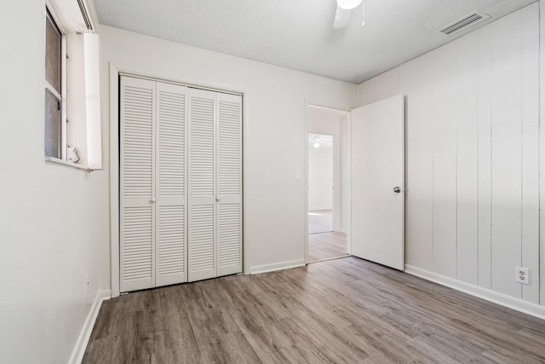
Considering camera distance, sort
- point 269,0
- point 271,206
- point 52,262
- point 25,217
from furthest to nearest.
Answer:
1. point 271,206
2. point 269,0
3. point 52,262
4. point 25,217

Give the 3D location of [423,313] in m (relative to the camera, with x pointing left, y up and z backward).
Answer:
(-1.24, -1.08, -2.05)

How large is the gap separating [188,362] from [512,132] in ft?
9.95

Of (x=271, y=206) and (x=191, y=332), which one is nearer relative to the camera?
(x=191, y=332)

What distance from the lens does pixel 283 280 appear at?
272cm

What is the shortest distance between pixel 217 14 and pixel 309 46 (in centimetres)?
99

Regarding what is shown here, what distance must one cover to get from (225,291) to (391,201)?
7.23 ft

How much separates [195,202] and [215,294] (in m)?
0.95

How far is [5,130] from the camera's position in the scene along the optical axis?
75cm

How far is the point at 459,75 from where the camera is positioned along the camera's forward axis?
8.22 ft

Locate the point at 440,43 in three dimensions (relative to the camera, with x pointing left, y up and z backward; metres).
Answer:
(-1.74, 1.44, -2.58)

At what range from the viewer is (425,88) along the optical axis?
111 inches

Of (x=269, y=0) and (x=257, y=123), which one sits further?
(x=257, y=123)

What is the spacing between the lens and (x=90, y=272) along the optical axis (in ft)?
6.22

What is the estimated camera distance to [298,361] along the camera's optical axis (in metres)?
1.50

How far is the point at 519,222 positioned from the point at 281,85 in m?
2.70

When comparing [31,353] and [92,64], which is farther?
[92,64]

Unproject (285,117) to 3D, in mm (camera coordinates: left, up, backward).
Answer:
(-165, 810, -3123)

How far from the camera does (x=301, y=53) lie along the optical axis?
278cm

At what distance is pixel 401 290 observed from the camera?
8.16 ft

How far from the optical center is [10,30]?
31.1 inches

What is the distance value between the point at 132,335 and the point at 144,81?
7.22 feet

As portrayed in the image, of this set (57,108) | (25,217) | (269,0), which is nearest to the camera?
(25,217)
